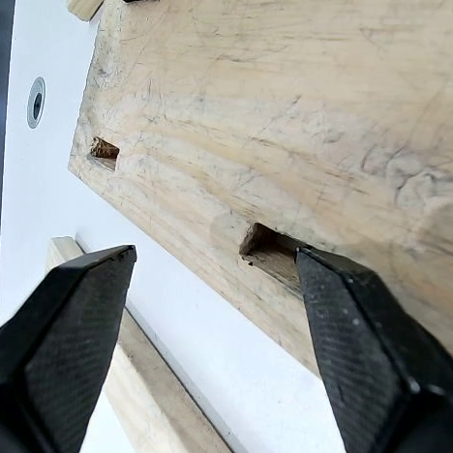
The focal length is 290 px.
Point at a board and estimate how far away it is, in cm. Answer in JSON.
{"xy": [163, 423], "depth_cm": 13.9}
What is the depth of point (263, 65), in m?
0.11
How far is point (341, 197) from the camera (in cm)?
9.2
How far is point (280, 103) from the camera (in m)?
0.10
